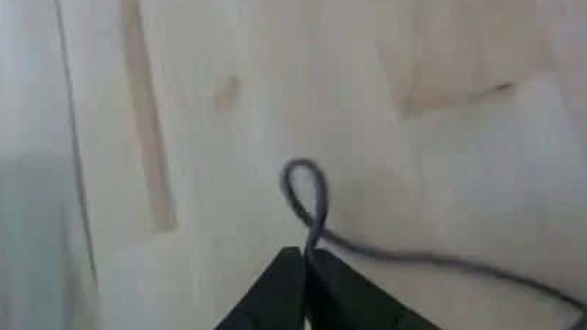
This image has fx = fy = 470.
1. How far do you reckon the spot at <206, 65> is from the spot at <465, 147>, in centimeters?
It comes to 9.7 centimeters.
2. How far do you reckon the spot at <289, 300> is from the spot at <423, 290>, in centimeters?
It comes to 7.3 centimeters.
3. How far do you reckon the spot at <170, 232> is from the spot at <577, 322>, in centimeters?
It comes to 13.0 centimeters.
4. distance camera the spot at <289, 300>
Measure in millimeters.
Roughly 77 millimeters.
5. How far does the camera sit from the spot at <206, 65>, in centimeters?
I'd estimate 17.7 centimeters.
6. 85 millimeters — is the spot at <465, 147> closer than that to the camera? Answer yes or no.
no
